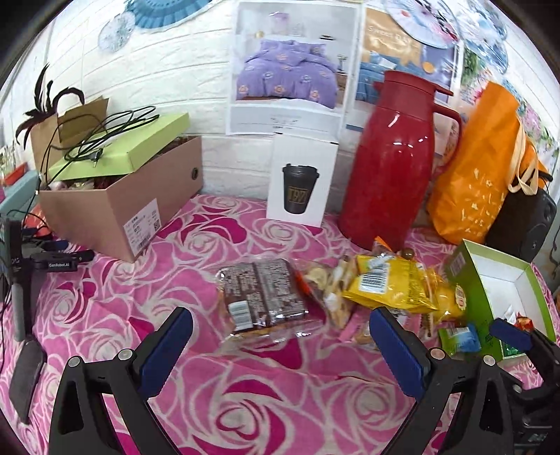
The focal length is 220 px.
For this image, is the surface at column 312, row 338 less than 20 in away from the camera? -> Yep
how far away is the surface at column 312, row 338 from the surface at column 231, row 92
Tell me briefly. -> roughly 15.6 in
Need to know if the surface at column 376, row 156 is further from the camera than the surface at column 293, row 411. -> Yep
